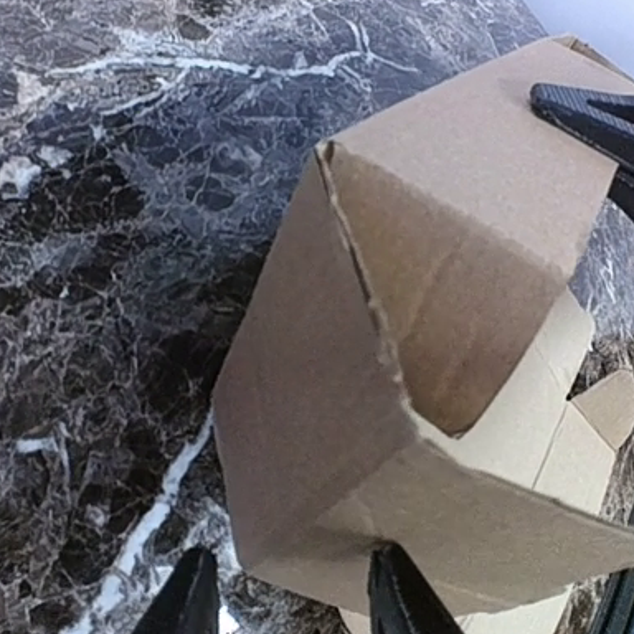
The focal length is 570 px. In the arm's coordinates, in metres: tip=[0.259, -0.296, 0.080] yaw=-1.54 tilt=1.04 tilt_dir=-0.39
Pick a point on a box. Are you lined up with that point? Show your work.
Box: at (428, 245)
Where the gripper would land if lowered vertically: (159, 559)
Error right in the image: about 0.003 m
Error up in the image: about 0.052 m
Image right, in the arm's axes = (cos(yaw), sin(yaw)) = (cos(-1.54), sin(-1.54)) = (0.031, -1.000)
Image up, in the arm's axes = (-sin(yaw), cos(yaw)) = (1.000, 0.031)
Move = error right * image right + error up * image up = 0.003 * (0.031, -1.000) + 0.052 * (1.000, 0.031) = (0.052, -0.001) m
New position = tip + move = (0.259, -0.296) + (0.052, -0.001) = (0.311, -0.297) m
Length of the move = sqrt(0.052^2 + (-0.001)^2) = 0.052 m
Lined up (within 0.02 m)? 0.052 >= 0.02, so no
